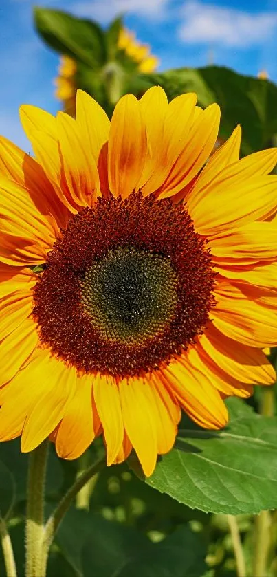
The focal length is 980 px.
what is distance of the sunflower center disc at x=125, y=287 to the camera around 57.1 centimetres
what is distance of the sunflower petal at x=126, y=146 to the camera around 51.6 centimetres
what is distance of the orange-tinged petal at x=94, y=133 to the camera around 51.4 centimetres
